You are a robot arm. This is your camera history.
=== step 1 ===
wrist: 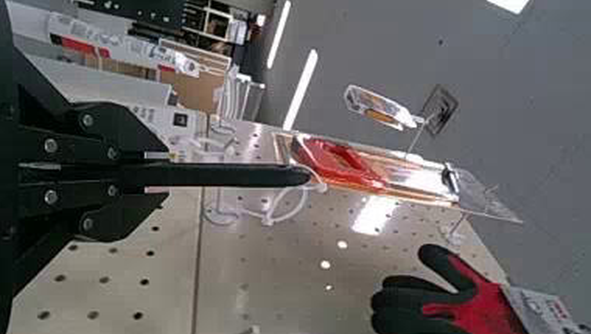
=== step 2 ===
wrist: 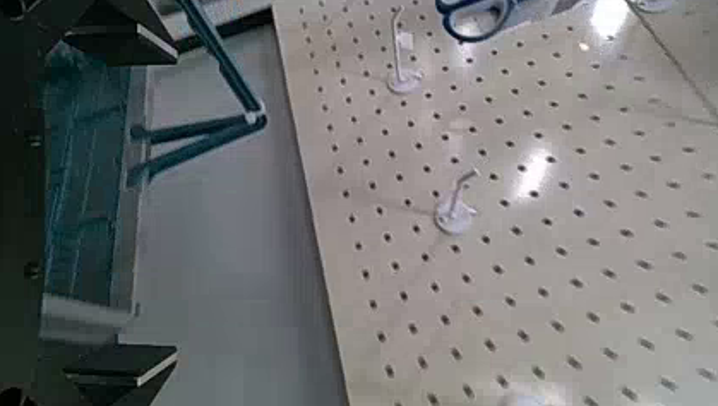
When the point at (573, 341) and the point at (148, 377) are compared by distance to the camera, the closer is the point at (148, 377).
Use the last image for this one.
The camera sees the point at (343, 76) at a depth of 0.446 m.
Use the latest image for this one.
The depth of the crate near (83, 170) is 0.319 m.
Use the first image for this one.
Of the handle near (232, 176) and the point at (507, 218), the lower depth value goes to the handle near (232, 176).
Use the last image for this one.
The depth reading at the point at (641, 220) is 0.321 m.
